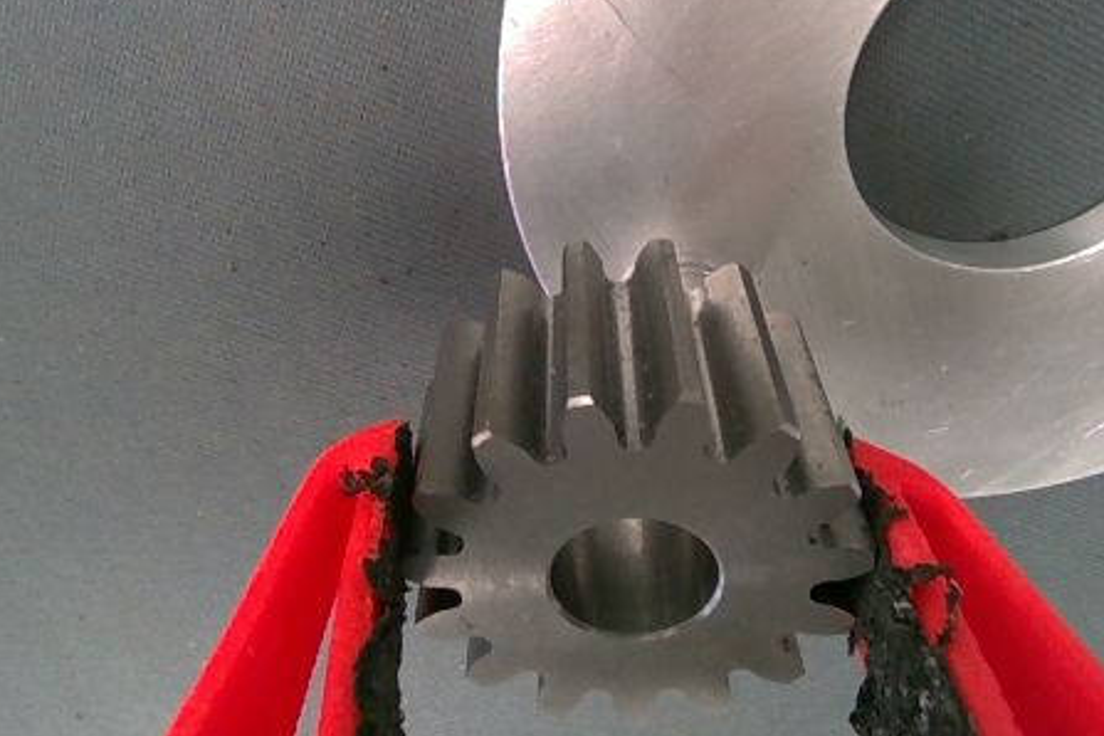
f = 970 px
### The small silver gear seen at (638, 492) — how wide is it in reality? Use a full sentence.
From the image, the width of the small silver gear seen at (638, 492) is estimated at 3.7 centimetres.

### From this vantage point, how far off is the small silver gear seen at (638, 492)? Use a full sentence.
The estimated depth of the small silver gear seen at (638, 492) from the camera is 8.0 centimetres.

